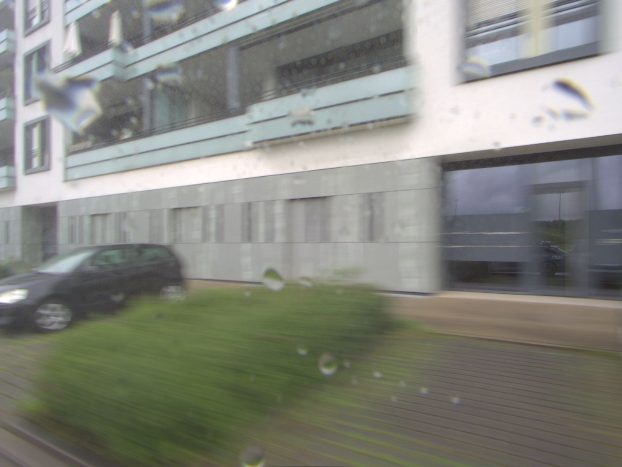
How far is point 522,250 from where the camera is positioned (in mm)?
9125

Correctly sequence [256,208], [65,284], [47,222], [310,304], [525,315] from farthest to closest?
[47,222]
[256,208]
[525,315]
[65,284]
[310,304]

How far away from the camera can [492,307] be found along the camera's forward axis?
811 cm

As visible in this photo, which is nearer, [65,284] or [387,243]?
[65,284]

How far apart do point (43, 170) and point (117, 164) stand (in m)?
6.00

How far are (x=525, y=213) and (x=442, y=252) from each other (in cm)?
209

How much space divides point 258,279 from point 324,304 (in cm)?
763

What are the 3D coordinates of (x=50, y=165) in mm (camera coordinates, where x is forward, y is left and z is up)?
(18793, 12822, 3236)

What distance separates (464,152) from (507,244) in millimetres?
2405

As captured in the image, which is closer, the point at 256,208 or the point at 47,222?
the point at 256,208

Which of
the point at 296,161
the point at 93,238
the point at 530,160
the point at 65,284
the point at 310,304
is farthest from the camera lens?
the point at 93,238

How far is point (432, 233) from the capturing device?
30.2ft

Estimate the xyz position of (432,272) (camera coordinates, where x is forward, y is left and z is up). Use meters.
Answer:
(9.19, -2.93, -0.90)

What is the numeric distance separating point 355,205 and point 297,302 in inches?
235

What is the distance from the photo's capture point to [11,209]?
2115cm

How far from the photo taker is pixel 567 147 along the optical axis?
8.26m

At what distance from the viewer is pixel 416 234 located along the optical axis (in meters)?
9.41

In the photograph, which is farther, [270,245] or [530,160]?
[270,245]

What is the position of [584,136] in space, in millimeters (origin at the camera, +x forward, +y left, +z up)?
(7713, -5479, 1856)

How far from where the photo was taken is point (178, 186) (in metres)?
14.0

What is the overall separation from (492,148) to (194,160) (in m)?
9.62

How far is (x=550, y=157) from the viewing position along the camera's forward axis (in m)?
8.90

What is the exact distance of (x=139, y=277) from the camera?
7765mm
